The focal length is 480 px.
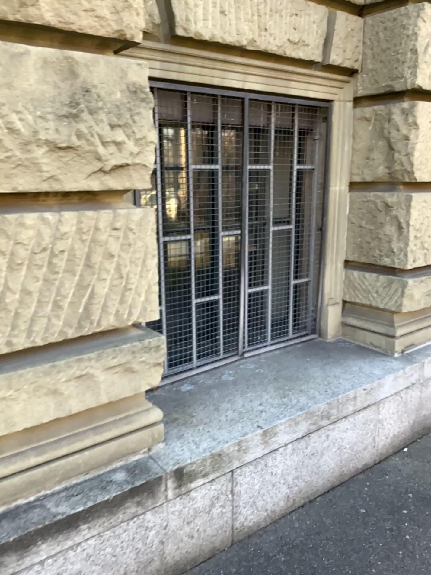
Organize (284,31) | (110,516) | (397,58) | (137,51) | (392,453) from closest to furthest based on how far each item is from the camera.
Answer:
(110,516) → (137,51) → (284,31) → (397,58) → (392,453)

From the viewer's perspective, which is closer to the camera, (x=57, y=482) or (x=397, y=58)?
(x=57, y=482)

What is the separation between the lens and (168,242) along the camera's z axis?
248 cm

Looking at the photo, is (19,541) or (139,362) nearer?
(19,541)

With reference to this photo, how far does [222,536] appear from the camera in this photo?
215 centimetres

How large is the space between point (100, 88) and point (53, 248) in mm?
557

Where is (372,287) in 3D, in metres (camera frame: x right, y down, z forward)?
(1.00, 0.00, 3.08)

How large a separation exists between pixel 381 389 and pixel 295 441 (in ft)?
2.17

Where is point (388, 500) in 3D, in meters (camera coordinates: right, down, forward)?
(0.89, 1.09, 2.50)

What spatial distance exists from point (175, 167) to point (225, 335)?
3.47 feet

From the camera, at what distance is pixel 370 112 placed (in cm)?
293

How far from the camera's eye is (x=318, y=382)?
2665 mm

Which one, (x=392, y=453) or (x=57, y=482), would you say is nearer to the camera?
(x=57, y=482)

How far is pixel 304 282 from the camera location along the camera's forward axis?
3.20 metres

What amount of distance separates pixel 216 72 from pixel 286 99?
0.53 meters

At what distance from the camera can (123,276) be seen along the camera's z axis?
1796 millimetres

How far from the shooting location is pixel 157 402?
94.6 inches

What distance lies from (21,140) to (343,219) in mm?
2195

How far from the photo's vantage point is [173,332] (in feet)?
8.59

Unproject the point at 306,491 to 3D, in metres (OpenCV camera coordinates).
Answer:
(0.47, 1.04, 2.49)

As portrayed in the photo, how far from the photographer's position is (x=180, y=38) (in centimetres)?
216

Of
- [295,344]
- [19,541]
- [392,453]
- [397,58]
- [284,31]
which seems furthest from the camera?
[295,344]

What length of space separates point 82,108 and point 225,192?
126 cm
